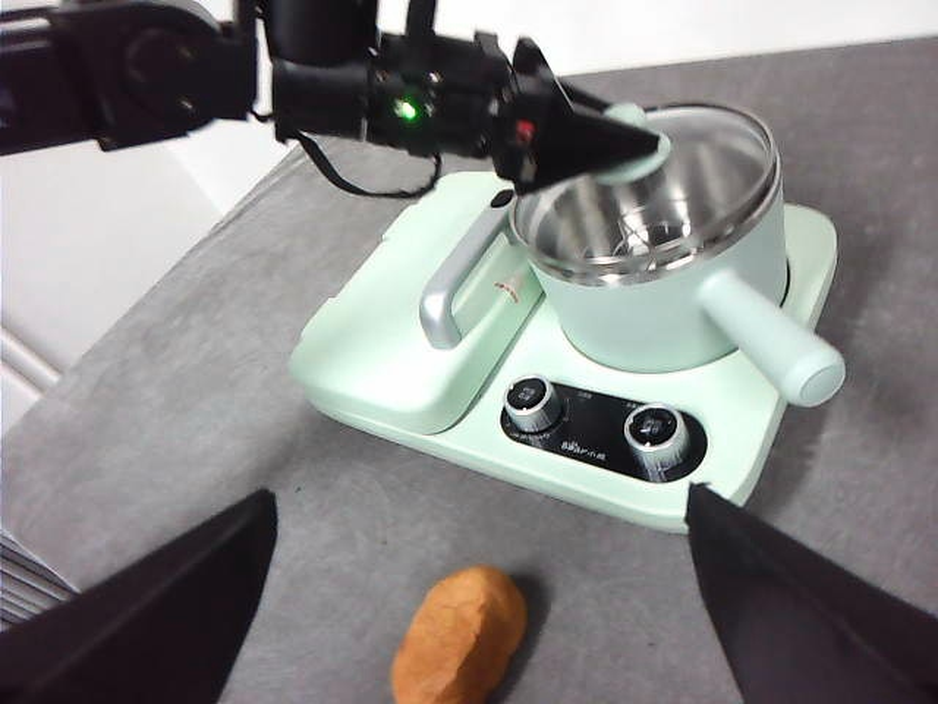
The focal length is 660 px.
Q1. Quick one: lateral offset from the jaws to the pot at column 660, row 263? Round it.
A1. 9 cm to the right

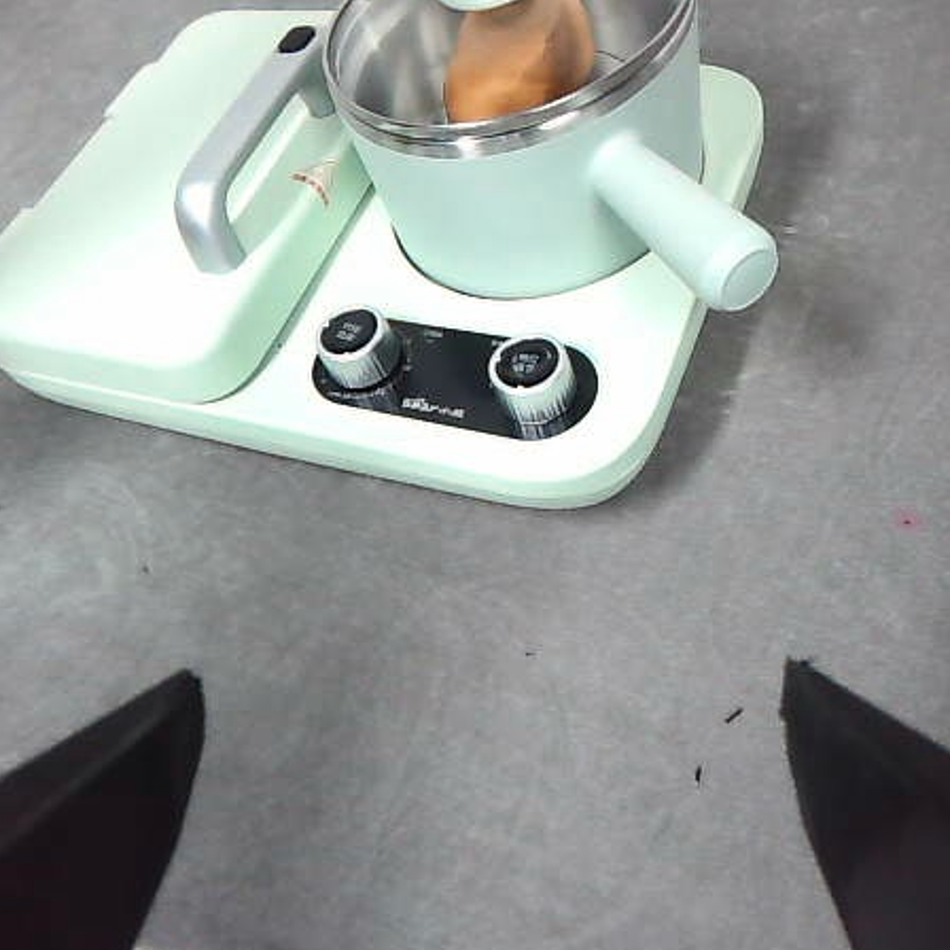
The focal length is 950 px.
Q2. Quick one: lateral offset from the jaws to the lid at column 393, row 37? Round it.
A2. 4 cm to the left

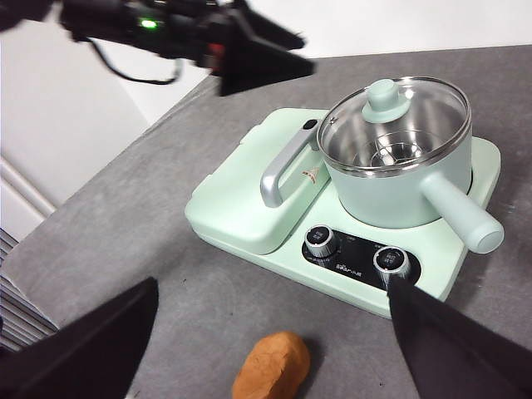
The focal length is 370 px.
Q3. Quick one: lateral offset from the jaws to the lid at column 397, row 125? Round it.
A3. 13 cm to the right

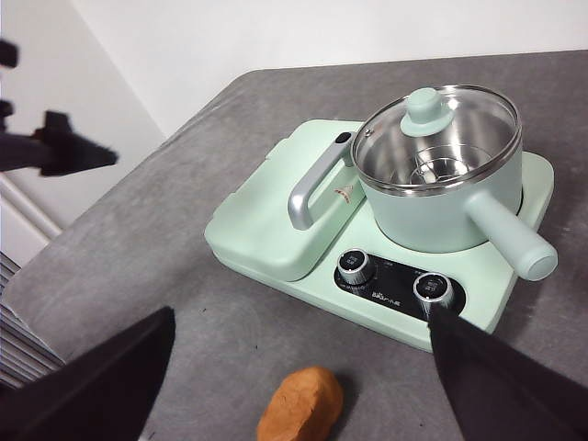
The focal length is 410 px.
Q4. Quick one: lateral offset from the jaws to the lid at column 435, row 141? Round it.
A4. 13 cm to the right

